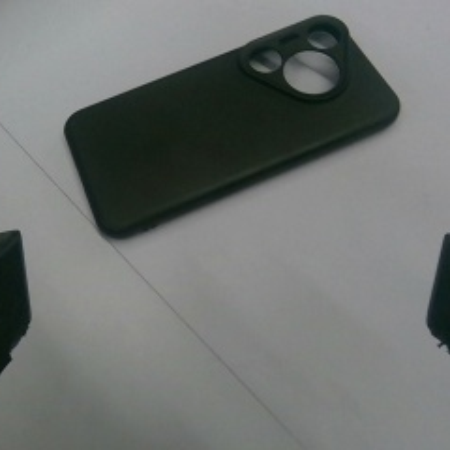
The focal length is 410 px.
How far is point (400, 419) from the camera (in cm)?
16.3
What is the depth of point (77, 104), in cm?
23.2
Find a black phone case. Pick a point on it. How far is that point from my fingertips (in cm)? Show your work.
Where the fingertips would meet: pixel (220, 248), depth: about 11.2 cm
Black phone case: pixel (190, 135), depth: about 20.7 cm
Ahead = object depth - fingertip depth = 20.7 - 11.2 = 9.5 cm
Right of the fingertips: about -0.8 cm
Down from the fingertips: about -5.1 cm
Distance = sqrt(ahead^2 + right^2 + down^2) = sqrt(9.5^2 + (-0.8)^2 + (-5.1)^2) = 10.8 cm
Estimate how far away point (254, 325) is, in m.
0.181
